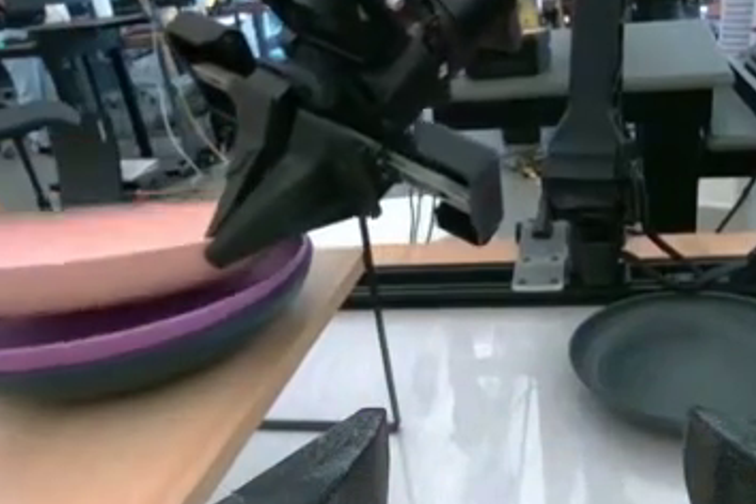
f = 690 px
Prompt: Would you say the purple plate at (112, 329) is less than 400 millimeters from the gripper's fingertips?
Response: Yep.

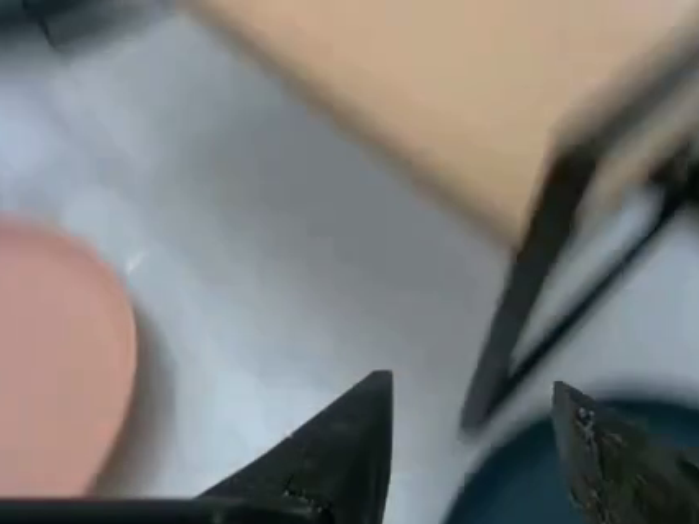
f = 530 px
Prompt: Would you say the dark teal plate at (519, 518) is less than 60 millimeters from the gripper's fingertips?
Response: Nope.

